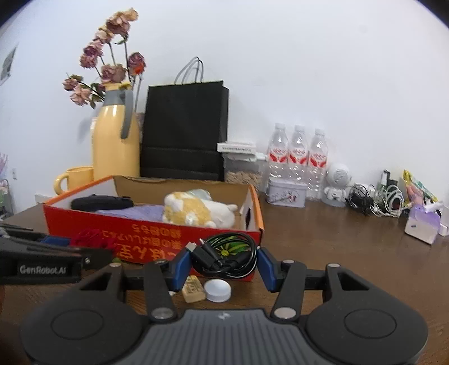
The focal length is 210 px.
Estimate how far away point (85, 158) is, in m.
0.782
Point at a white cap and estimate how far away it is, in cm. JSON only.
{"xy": [217, 289], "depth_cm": 21.2}
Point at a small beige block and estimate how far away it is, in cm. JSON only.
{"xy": [192, 290], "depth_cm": 20.5}
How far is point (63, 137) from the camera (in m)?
0.780
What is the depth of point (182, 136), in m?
0.575
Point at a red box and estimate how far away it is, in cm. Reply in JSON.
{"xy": [145, 241], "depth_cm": 23.1}
